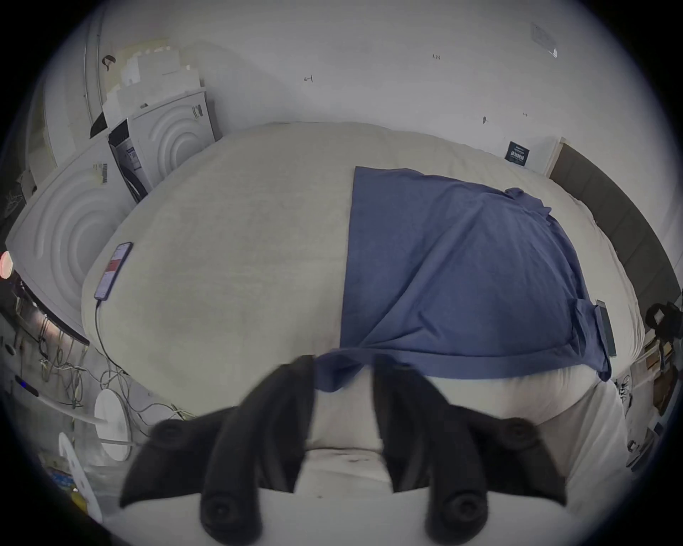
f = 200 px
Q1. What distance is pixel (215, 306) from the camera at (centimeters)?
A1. About 23.8 cm

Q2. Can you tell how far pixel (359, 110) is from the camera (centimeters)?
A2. About 84.7 cm

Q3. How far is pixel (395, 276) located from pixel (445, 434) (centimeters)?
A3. About 22.9 cm

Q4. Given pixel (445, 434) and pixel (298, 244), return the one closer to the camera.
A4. Pixel (445, 434)

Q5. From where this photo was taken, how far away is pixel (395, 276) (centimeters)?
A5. About 26.6 cm

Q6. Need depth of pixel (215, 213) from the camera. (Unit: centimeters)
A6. About 35.8 cm

